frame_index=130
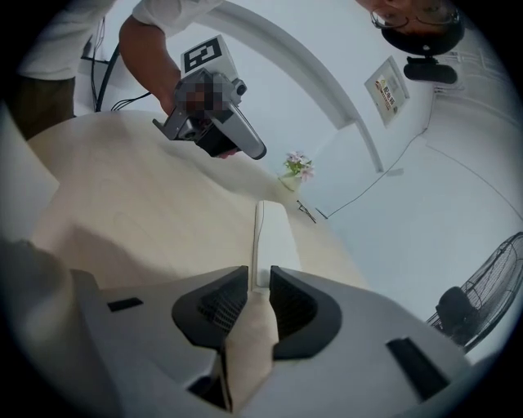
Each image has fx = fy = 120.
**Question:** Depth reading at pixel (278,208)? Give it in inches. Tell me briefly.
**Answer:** Approximately 9.1 in.

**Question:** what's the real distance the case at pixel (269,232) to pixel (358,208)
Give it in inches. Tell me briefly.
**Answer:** ~56.2 in

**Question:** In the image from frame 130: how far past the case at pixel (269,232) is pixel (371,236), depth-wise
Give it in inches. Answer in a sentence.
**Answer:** Depth difference is 30.9 in.

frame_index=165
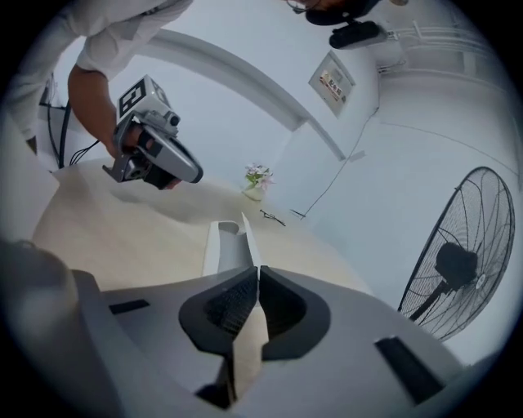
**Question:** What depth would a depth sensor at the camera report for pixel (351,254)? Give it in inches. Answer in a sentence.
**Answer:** Its depth is about 39.9 in.

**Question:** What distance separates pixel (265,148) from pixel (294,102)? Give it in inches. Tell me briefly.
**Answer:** Roughly 17.1 in.

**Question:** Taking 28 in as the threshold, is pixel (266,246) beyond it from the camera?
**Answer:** no

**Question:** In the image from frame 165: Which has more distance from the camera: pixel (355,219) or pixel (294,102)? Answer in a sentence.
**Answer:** The farther one is pixel (355,219).

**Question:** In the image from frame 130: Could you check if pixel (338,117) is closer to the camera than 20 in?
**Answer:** no

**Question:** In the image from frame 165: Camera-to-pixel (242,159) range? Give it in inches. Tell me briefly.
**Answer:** 38.0 in, roughly.

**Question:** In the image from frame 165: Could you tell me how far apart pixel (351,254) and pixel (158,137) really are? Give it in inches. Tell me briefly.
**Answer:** approx 57.8 in

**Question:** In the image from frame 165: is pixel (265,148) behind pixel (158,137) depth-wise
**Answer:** yes

